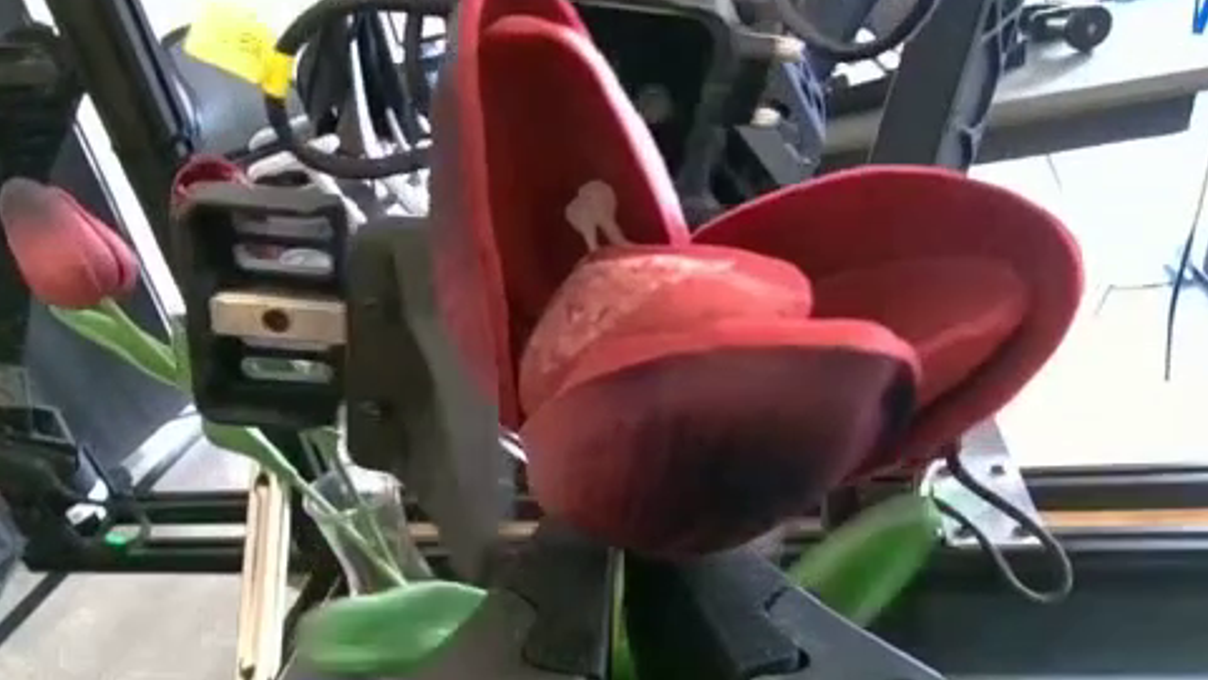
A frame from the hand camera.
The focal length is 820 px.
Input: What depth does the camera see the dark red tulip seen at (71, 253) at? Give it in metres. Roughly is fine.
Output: The estimated depth of the dark red tulip seen at (71, 253) from the camera is 0.27 metres.
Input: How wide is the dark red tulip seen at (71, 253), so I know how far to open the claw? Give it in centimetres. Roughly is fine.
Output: The real width of the dark red tulip seen at (71, 253) is roughly 3 centimetres.
